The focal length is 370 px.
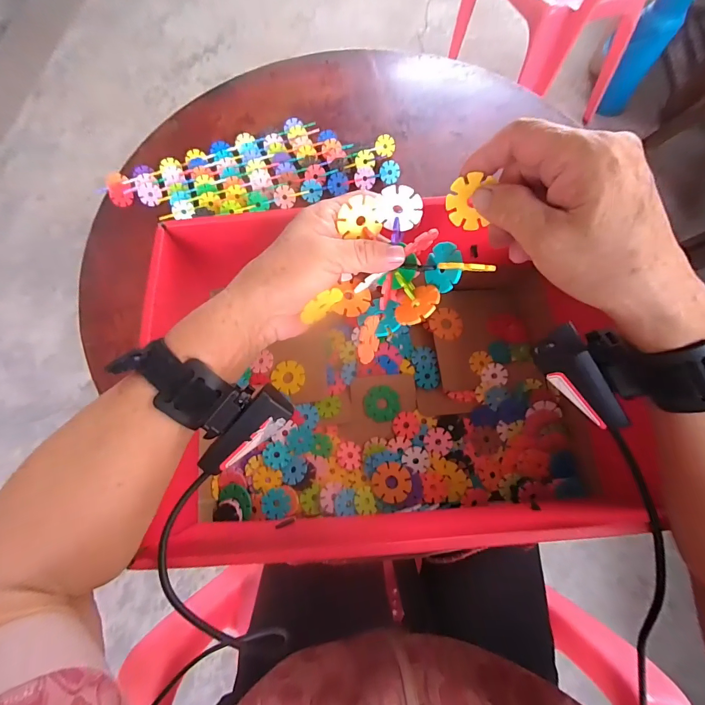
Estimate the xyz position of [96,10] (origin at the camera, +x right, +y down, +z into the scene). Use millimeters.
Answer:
(-966, -1292, 1387)

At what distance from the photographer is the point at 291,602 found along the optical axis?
19.18 inches

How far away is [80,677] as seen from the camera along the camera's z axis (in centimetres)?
17.7

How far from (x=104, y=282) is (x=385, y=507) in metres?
0.494

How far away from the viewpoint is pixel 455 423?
17.18 inches

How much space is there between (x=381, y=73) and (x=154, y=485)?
28.28 inches

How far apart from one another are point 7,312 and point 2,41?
1176mm

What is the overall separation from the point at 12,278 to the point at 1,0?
118.8 cm

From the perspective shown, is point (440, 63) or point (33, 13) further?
point (33, 13)

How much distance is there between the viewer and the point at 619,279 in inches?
6.72

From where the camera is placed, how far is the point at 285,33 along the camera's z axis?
140.6 centimetres

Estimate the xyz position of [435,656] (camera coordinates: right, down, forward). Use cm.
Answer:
(6.0, 22.3, 26.9)

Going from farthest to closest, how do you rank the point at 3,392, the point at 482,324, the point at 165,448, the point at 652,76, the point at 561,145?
1. the point at 652,76
2. the point at 3,392
3. the point at 482,324
4. the point at 165,448
5. the point at 561,145

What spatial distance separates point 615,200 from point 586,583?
0.911 meters

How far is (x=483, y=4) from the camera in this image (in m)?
1.394

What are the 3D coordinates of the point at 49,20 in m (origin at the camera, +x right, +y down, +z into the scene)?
(-1.248, -1.369, 1.516)

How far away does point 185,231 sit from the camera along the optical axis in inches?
13.42

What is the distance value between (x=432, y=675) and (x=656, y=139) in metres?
1.625

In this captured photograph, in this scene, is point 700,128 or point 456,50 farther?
point 456,50

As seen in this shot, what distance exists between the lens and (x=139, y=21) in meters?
1.384

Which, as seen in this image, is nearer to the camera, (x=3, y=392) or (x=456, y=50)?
(x=3, y=392)

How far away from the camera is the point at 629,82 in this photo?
3.784 feet

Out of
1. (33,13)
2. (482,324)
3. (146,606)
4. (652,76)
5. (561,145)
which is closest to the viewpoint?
(561,145)
